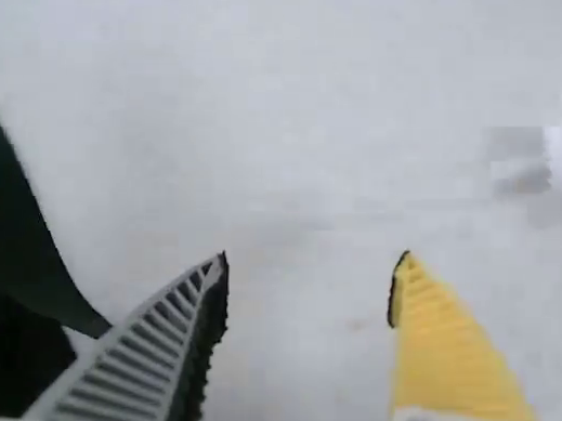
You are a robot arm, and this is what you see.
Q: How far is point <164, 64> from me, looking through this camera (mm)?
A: 218
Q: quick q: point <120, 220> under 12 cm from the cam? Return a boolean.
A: false
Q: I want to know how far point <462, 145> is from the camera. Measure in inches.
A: 6.7
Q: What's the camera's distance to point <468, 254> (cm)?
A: 17.4
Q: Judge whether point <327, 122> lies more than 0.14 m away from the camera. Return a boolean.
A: true
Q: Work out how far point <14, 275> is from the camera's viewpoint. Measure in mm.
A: 266
